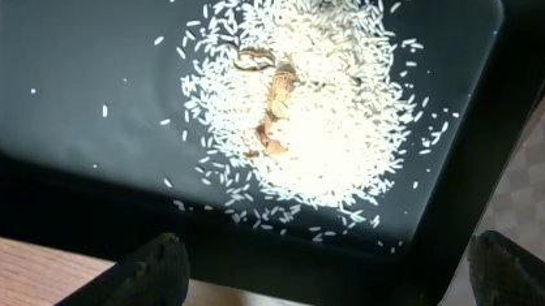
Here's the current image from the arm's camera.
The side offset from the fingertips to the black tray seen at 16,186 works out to 16.8 centimeters to the left.
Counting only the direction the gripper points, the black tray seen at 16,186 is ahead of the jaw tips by 11.5 centimeters.
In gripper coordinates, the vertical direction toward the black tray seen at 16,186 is down.
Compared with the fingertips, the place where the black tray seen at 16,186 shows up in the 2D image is higher.
